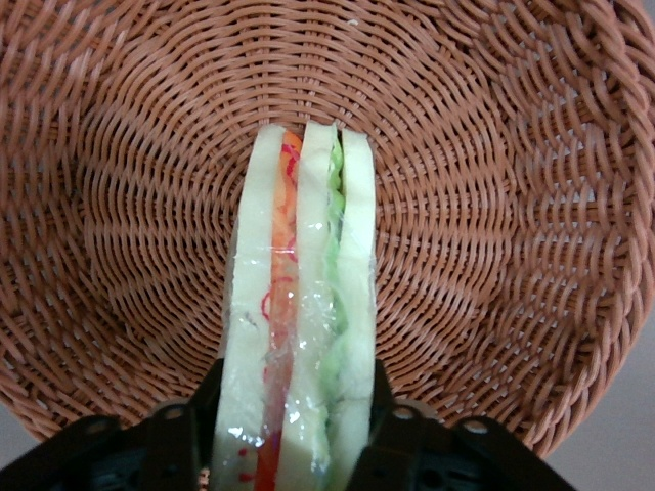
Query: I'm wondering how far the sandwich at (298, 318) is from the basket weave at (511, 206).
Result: 12.4 centimetres.
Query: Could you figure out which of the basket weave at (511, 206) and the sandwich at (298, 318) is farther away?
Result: The basket weave.
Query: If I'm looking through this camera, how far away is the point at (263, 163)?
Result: 14.8 centimetres.
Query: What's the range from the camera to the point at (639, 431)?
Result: 22.6 centimetres.
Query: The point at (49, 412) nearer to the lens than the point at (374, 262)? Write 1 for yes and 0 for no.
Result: 0
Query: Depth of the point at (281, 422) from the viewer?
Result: 11.3 centimetres.
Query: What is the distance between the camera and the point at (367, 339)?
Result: 12.9 centimetres.
